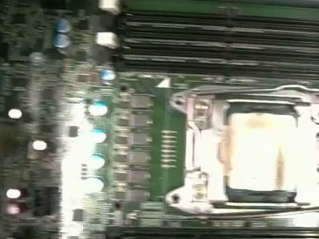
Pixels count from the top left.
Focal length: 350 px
The estimated depth of the cpu at <262, 151> from the camera is 193 millimeters.
The camera's distance to the spot at pixel <252, 65> comes out to 206 millimeters.
The distance between the lens and the spot at pixel <158, 53> is 206 millimeters.
In the real scene, the spot at pixel <137, 235> and the spot at pixel <81, 91> are separated by 88 millimeters, point to point.
The Euclidean distance from the spot at pixel <120, 199> to the cpu at <262, 151> measures 85 millimeters.
The distance from the camera to the spot at pixel <264, 168> is 192 millimeters.
